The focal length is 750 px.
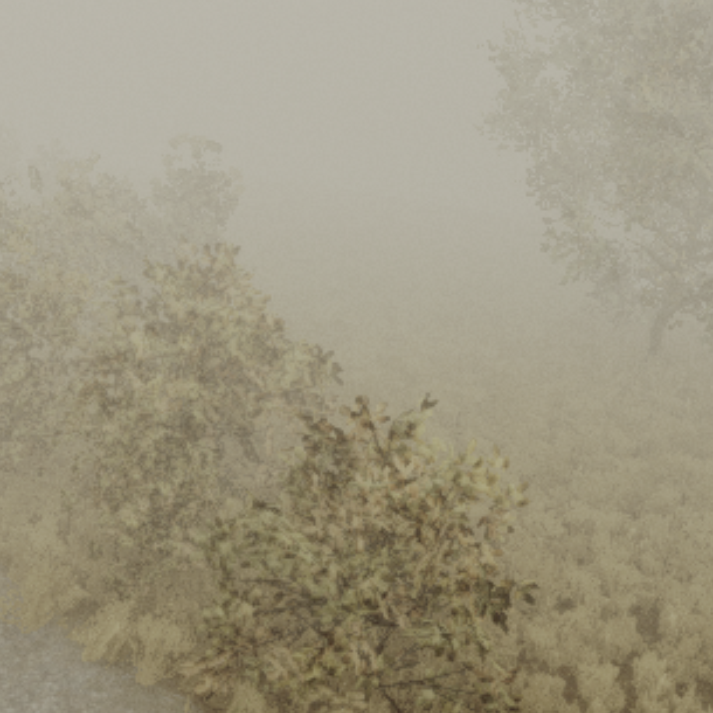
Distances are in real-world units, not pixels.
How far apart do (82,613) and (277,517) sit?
3255mm

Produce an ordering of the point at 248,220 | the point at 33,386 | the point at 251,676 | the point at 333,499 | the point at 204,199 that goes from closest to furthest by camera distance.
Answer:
the point at 333,499
the point at 251,676
the point at 33,386
the point at 204,199
the point at 248,220

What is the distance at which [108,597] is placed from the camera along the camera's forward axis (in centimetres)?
868

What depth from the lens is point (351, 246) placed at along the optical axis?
33.9 metres

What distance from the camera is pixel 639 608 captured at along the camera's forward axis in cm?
1002

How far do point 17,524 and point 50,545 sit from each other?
2.82 feet

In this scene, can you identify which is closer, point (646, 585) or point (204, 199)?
point (646, 585)

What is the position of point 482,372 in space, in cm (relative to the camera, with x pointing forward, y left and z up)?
(1855, -319, -39)

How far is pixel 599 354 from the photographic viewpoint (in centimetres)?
2083

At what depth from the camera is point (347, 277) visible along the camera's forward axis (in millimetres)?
27445

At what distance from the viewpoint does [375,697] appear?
7335mm

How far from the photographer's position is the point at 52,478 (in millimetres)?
11408

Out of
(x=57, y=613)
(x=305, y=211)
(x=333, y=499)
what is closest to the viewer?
(x=333, y=499)

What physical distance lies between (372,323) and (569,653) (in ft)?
44.9

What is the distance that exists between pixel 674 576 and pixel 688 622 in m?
1.29

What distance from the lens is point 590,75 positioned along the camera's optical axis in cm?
1686

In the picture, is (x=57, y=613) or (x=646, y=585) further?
(x=646, y=585)

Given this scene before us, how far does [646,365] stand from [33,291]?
15.9 m

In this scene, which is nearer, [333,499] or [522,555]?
[333,499]

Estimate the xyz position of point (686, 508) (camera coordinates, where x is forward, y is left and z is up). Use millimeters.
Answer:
(12045, -5407, -2470)

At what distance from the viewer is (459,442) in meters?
14.5

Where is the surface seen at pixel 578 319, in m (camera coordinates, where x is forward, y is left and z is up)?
(24.51, -7.43, 1.26)

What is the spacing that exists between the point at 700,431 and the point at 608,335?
7326mm
